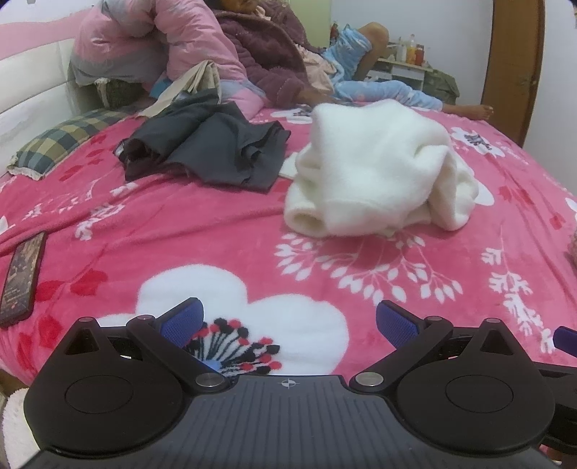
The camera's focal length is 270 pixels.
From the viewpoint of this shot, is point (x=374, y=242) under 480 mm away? yes
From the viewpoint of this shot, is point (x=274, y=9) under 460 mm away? no
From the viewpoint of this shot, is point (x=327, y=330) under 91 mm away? no
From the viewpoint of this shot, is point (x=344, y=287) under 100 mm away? no
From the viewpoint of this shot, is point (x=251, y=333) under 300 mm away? yes
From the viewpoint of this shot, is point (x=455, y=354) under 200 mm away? yes
